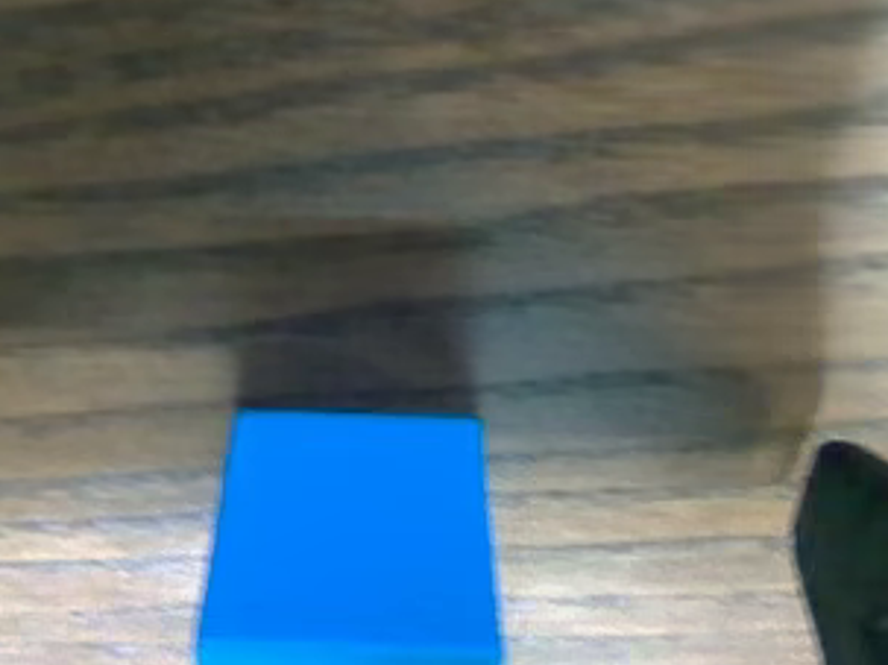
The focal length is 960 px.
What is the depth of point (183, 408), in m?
0.099
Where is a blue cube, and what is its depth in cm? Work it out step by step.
Position in the image: (353, 555)
Edges: (212, 561), (493, 561)
Size in the image = 493 - 212 = 281 px
Physical size: about 2.5 cm
Distance = focal length * physical size / size in the image = 960 * 2.5 / 281 = 8.5 cm
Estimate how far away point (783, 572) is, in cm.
11.1
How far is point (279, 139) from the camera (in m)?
0.081
